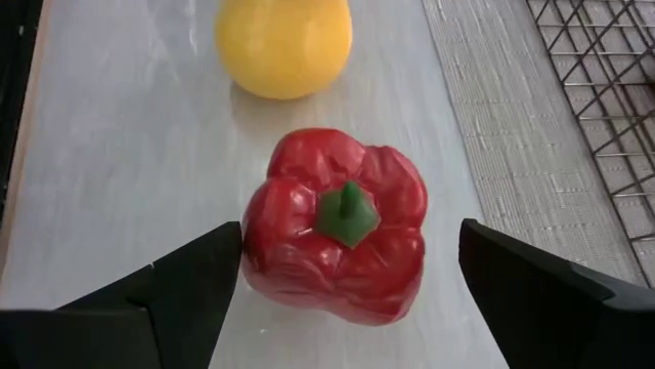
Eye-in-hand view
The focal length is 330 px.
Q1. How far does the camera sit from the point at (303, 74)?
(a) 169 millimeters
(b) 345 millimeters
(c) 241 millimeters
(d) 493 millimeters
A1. (a) 169 millimeters

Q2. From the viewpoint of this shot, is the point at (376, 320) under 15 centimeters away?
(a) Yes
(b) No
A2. (a) Yes

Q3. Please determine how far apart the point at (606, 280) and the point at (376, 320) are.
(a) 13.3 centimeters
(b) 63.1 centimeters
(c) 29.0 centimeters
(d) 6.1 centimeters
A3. (d) 6.1 centimeters

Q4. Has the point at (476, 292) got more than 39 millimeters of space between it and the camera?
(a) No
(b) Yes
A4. (b) Yes

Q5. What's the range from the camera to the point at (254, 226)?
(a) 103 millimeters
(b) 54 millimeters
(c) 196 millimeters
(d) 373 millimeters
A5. (a) 103 millimeters

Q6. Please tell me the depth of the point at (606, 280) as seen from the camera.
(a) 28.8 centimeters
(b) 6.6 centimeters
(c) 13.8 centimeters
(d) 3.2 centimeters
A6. (b) 6.6 centimeters

